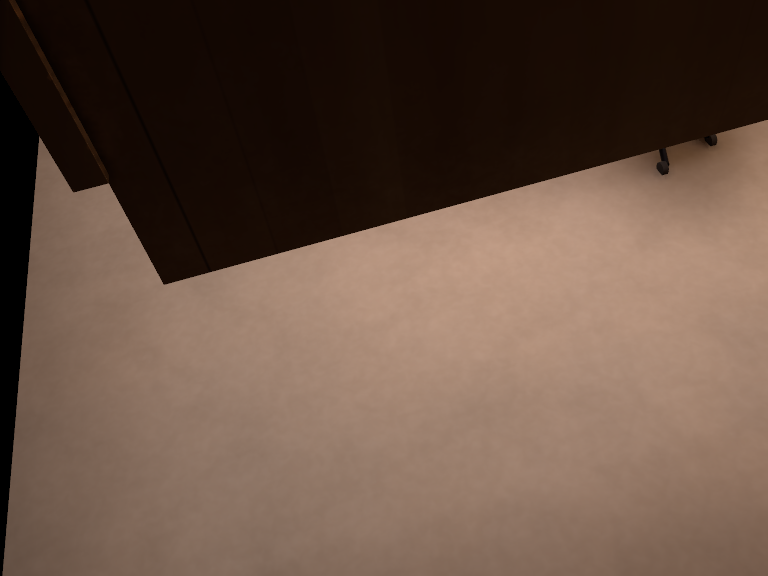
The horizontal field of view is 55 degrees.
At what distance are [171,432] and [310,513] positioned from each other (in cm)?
72.4

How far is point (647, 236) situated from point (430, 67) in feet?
7.011

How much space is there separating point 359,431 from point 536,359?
0.800 m

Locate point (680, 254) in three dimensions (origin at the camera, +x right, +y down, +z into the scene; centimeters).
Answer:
(135.4, -15.3, 334.5)

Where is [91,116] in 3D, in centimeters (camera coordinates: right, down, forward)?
(-60.7, -35.6, 151.9)

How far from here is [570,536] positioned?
2.590m

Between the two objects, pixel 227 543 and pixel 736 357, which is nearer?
pixel 227 543

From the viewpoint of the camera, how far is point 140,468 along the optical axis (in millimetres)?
2970

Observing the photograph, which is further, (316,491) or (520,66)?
(316,491)

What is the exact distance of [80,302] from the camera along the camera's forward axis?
360.0 centimetres

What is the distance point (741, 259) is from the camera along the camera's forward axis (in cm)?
328.5

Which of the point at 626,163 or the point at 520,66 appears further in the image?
the point at 626,163

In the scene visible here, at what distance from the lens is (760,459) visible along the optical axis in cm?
268.7

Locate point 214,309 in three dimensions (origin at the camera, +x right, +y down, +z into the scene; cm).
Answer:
(-80.3, 10.2, 346.7)

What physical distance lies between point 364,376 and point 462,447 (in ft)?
1.744

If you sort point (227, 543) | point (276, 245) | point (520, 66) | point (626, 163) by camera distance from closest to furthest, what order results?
1. point (520, 66)
2. point (276, 245)
3. point (227, 543)
4. point (626, 163)

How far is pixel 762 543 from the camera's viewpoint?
249.8cm

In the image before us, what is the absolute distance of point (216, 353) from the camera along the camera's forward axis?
329.8cm

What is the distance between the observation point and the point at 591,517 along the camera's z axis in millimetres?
2624

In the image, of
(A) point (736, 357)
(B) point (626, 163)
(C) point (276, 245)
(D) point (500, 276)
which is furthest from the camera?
(B) point (626, 163)

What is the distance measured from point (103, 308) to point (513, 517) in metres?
2.169

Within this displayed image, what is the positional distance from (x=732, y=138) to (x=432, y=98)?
2709mm

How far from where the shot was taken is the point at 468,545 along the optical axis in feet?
8.572
